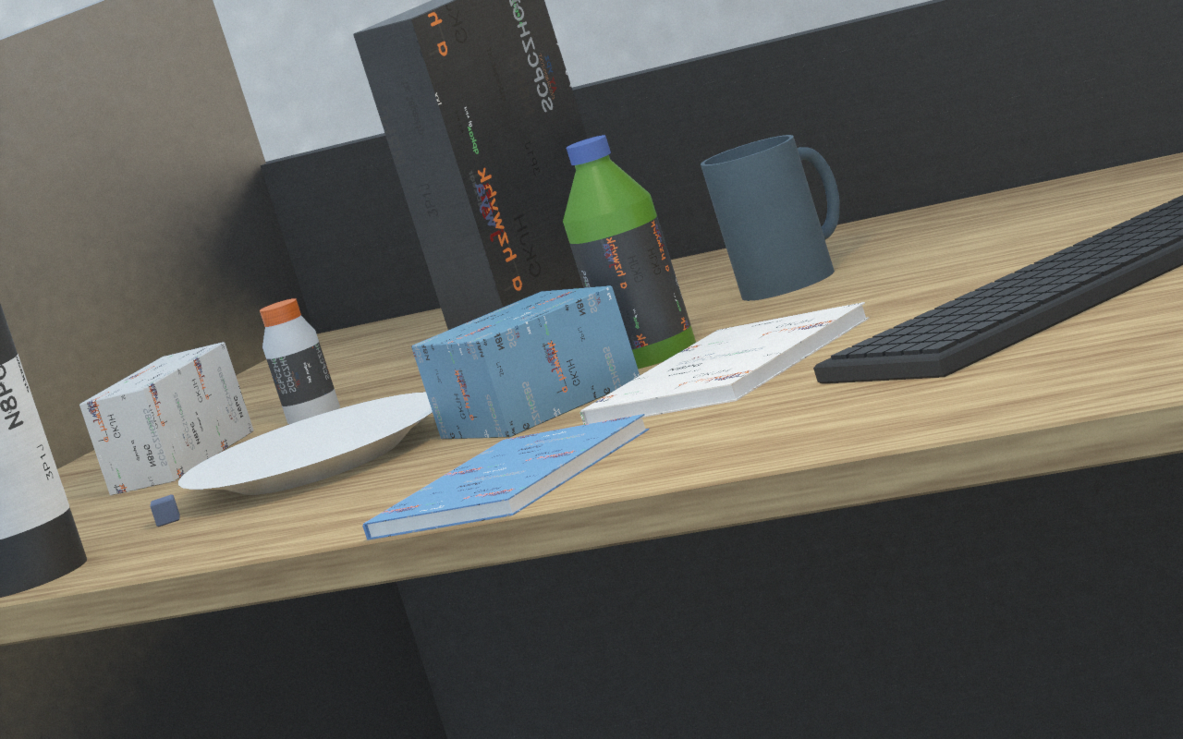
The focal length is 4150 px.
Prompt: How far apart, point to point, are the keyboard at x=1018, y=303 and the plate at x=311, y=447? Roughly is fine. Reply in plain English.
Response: Around 0.6 m, point to point.

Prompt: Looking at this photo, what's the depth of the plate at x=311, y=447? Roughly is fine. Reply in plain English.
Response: 3.1 m or so.

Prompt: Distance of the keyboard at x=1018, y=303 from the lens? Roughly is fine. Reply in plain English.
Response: The depth is 2.7 m.

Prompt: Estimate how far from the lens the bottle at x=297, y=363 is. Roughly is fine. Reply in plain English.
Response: 3.2 m.

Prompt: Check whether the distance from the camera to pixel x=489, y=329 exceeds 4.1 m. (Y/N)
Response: N

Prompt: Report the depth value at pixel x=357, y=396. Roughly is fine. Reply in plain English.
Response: Around 3.3 m.

